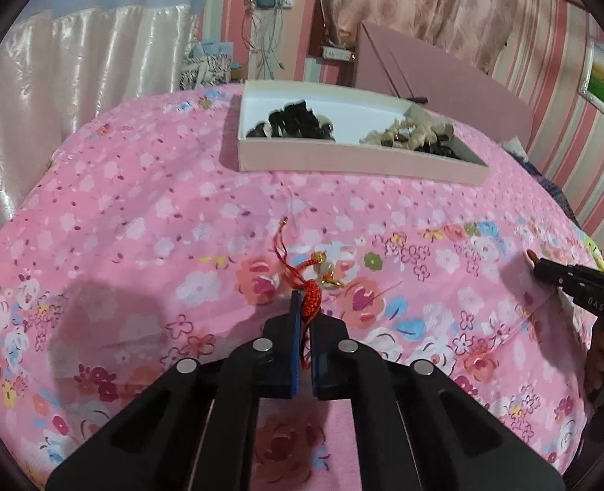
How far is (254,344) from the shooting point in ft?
0.25

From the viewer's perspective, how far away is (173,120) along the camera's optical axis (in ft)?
0.82

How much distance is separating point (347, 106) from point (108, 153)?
37.9 cm

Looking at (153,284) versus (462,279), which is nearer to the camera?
(153,284)

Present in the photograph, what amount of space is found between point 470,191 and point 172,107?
43.2 centimetres

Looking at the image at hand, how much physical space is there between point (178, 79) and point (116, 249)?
25.22 inches

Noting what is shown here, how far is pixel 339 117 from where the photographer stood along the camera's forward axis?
32.8 centimetres

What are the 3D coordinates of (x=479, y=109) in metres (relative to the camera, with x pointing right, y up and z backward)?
(1.238, 0.942, -1.150)

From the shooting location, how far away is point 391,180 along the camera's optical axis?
0.761 feet

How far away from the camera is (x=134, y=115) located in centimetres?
27.1

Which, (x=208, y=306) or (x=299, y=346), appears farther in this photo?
(x=208, y=306)

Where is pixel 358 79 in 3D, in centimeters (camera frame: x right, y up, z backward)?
(27.9, 82.1, -98.0)

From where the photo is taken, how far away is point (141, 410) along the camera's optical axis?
0.04m

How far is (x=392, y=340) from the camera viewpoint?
0.12 m

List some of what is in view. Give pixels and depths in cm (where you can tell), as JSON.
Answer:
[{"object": "satin curtain", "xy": [69, 67]}, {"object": "red cord charm", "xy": [311, 300]}, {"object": "shallow pink-walled tray", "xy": [343, 161], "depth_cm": 21.6}]

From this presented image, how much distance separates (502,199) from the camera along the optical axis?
0.26 meters

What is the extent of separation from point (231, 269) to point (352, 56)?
4.267ft

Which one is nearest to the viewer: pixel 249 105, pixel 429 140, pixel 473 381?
pixel 473 381
